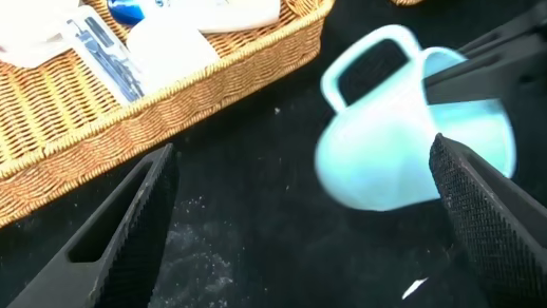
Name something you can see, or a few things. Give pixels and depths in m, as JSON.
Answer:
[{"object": "mug", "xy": [399, 142], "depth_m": 0.186}]

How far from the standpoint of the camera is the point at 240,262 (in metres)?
0.28

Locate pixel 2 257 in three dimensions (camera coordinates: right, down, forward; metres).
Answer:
(-0.221, 0.085, 0.276)

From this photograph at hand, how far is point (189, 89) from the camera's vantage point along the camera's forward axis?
0.926 ft

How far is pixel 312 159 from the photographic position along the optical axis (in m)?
0.32

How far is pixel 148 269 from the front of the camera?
0.287ft

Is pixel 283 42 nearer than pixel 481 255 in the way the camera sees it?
No

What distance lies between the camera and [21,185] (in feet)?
0.84

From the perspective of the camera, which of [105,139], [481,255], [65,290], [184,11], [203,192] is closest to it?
[65,290]

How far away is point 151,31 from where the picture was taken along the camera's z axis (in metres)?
0.31

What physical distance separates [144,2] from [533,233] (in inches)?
13.58

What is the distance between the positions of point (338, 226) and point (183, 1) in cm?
25.3

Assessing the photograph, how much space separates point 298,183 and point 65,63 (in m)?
0.26

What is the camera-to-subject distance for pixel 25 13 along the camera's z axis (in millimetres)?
316

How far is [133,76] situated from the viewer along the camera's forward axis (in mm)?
309

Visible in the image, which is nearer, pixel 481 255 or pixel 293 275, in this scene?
pixel 481 255

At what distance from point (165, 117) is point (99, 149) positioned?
58 mm

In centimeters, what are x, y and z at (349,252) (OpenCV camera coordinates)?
(6.5, 8.4, 28.9)
